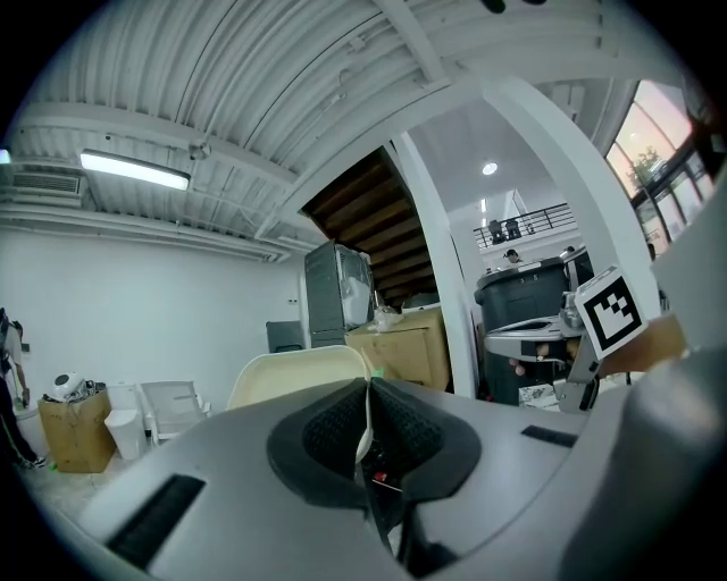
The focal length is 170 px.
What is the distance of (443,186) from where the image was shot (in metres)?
4.089

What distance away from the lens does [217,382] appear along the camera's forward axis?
5.698 ft

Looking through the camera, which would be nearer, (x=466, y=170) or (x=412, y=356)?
(x=412, y=356)

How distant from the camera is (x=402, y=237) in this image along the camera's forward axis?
6.906 ft

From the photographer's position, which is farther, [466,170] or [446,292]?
[466,170]

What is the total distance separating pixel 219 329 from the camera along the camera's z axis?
1959mm

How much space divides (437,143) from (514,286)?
3.826 m

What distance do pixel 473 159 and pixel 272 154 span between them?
14.527 ft

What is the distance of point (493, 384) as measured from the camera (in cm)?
78.7

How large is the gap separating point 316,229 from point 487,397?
264.1 cm

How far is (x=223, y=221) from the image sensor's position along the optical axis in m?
2.010

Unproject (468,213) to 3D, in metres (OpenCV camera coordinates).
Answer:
(3.288, -2.510, 4.756)

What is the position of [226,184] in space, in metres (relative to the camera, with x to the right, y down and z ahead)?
(-1.603, -1.239, 1.455)

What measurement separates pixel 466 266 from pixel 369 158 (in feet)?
5.249

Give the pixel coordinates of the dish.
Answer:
[292, 376]

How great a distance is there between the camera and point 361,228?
211.7 cm

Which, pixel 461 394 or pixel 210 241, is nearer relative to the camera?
pixel 461 394

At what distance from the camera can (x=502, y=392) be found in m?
0.732
